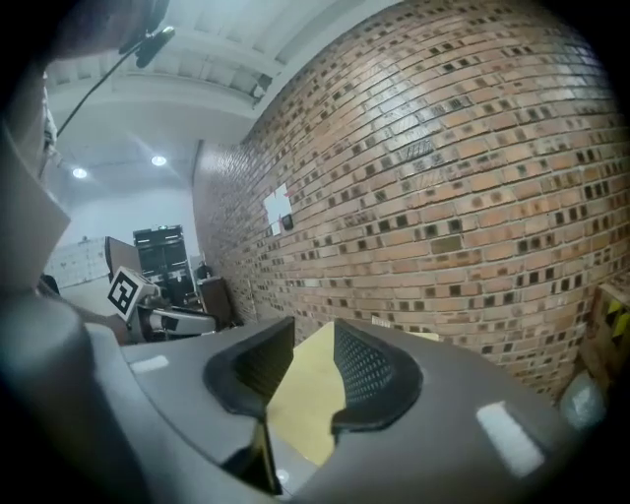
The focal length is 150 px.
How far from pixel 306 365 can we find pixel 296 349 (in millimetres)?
133

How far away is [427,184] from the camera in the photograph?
446 millimetres

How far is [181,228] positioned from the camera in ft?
13.508

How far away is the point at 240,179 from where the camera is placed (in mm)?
1406

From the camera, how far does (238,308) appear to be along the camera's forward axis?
2227 millimetres

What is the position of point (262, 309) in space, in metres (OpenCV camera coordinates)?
(-0.595, 0.712, 1.554)

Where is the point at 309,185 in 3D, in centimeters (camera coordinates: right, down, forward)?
(-3.1, -35.1, 81.4)

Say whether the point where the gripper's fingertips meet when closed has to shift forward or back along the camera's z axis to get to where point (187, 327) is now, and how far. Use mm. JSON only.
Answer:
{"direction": "forward", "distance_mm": 57}

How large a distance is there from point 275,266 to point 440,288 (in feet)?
3.600

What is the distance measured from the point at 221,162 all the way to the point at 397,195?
92.50 inches

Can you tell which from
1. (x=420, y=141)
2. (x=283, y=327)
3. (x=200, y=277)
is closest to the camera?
(x=283, y=327)

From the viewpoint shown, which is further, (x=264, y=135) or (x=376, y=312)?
(x=264, y=135)

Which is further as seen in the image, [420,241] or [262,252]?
[262,252]

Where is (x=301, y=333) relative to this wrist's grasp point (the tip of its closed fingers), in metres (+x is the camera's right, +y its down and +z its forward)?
(-0.103, 0.661, 1.015)

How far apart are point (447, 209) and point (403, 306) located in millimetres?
438

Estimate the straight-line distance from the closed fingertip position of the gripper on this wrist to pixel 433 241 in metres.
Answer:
0.581

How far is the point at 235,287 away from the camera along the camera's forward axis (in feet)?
6.897

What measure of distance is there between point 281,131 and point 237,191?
0.886 meters

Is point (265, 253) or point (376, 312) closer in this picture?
point (376, 312)

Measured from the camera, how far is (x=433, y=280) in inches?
18.99

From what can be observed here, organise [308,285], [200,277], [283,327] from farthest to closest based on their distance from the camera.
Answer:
[200,277], [308,285], [283,327]

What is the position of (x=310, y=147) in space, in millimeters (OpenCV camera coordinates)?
(-25, -572, 759)

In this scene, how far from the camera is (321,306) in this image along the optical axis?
91.9cm

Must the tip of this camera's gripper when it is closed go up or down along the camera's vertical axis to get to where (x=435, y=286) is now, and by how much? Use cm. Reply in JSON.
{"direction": "down", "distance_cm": 10.5}

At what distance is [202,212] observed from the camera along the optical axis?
10.609 feet

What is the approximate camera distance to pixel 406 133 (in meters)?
0.447

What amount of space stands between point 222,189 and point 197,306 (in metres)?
2.461
